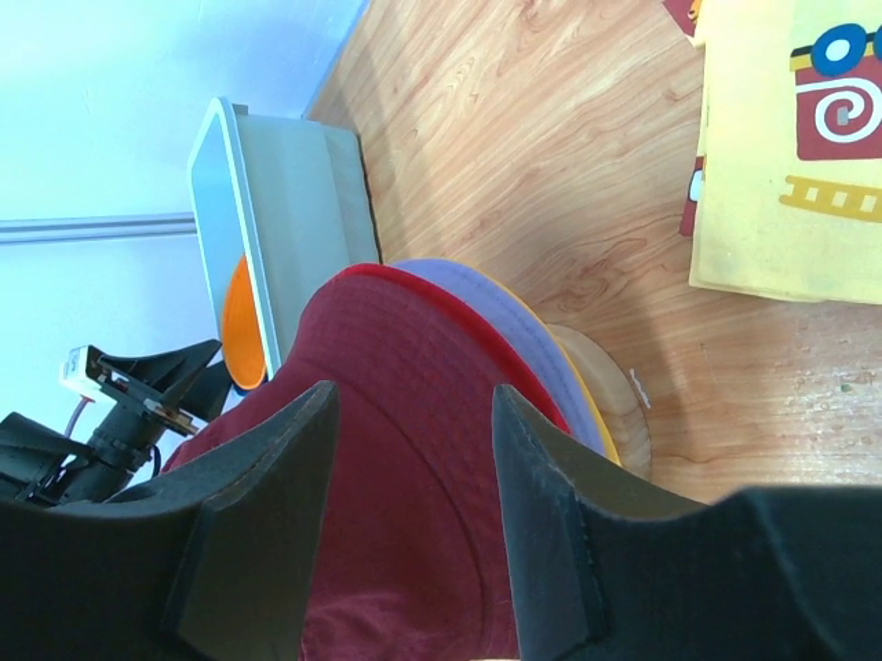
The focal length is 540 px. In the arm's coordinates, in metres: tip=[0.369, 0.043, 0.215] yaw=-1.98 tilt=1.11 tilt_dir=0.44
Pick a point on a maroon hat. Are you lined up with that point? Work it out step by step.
Maroon hat: pixel (411, 568)
Where the gripper would land if lowered vertically: (772, 316)
Gap right in the image: about -0.044 m
Gap up in the image: about -0.093 m
Image right, in the arm's axes = (cos(yaw), sin(yaw)) = (cos(-1.98), sin(-1.98)) = (-0.398, -0.917)
Image up, in the arm's axes = (-sin(yaw), cos(yaw)) = (0.917, -0.398)
Move = gap right * image right + gap up * image up = -0.044 * (-0.398, -0.917) + (-0.093) * (0.917, -0.398) = (-0.068, 0.077) m
Goal = tip + move = (0.369, 0.043) + (-0.068, 0.077) = (0.301, 0.120) m
Length of the move = sqrt((-0.068)^2 + 0.077^2) = 0.103 m
Lined up (within 0.02 m)? 0.103 >= 0.02, so no
